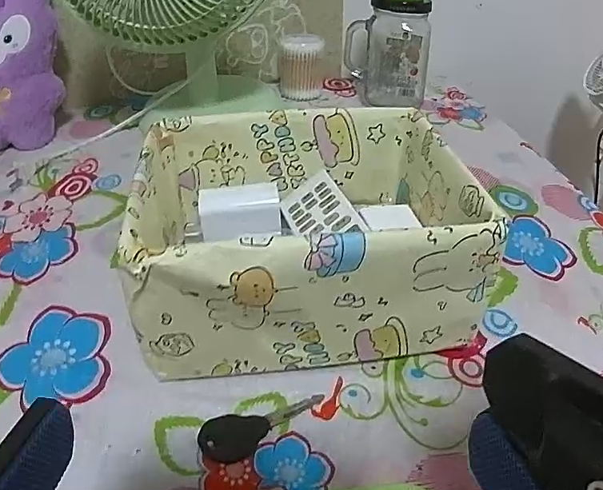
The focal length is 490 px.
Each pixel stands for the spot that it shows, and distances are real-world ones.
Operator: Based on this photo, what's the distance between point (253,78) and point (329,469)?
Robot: 50.8 centimeters.
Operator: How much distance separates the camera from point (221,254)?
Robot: 22.0 centimeters.
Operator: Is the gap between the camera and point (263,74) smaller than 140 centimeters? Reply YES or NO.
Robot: YES.
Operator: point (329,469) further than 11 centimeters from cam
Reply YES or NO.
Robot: YES.
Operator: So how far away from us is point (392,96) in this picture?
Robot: 57.4 centimeters.
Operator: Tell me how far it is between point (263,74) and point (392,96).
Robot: 19.9 centimeters.
